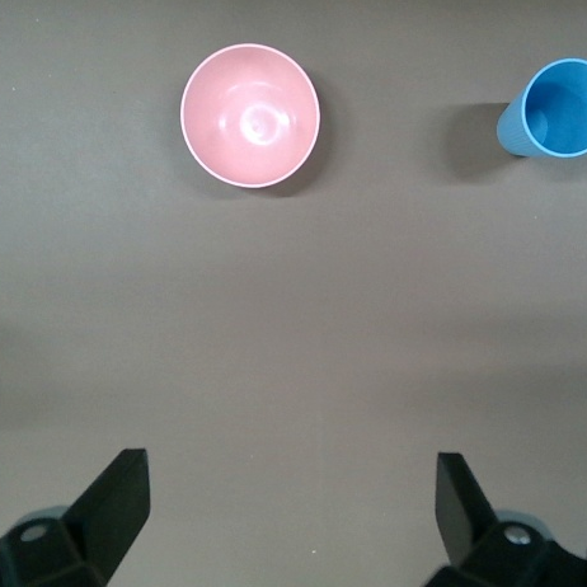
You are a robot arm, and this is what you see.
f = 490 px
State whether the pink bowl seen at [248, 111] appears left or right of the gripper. Left
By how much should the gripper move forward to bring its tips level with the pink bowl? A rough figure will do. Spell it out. Thirty-eight centimetres
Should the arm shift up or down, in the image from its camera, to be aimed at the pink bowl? Up
